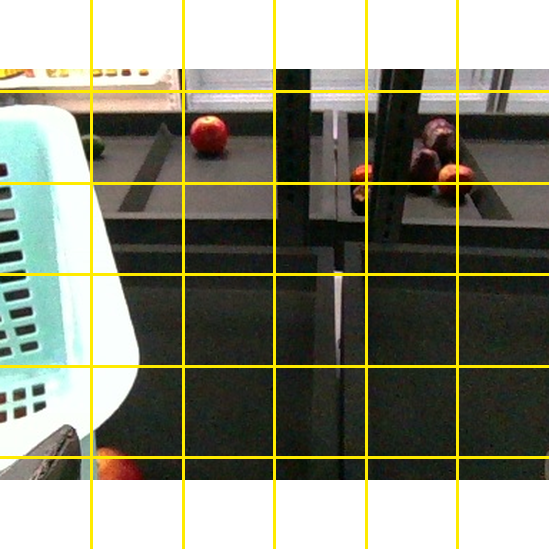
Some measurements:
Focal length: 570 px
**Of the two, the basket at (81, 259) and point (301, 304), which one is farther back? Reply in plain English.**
Point (301, 304), I'd say.

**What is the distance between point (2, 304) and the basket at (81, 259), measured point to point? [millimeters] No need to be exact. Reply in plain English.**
Looks like 196 millimeters.

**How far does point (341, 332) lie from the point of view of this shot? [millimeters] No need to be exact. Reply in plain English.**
760 millimeters from the camera.

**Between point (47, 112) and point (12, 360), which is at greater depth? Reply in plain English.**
Looks like point (12, 360).

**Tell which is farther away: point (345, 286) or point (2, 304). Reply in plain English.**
Probably point (345, 286).

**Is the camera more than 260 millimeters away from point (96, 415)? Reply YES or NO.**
NO

